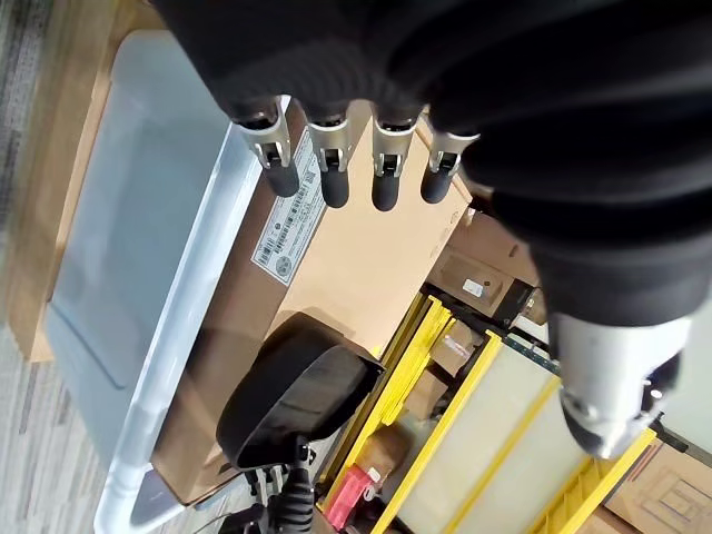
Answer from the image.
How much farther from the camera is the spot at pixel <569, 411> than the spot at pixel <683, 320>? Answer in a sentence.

I'd say 1.0 inches.

